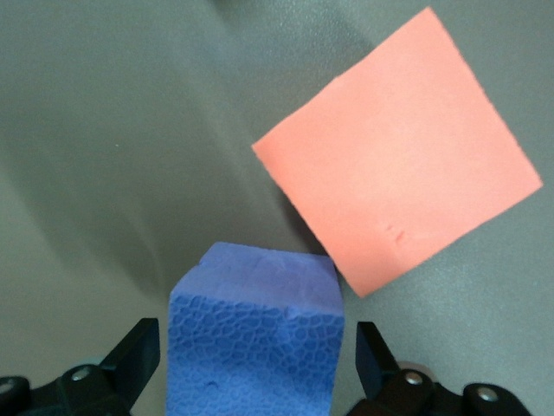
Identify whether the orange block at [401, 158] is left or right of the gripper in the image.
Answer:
Hmm, right.
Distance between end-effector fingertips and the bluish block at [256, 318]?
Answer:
Close to 6.1 centimetres.
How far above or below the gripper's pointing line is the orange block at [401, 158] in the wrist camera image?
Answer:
8.3 centimetres up in the tool frame.
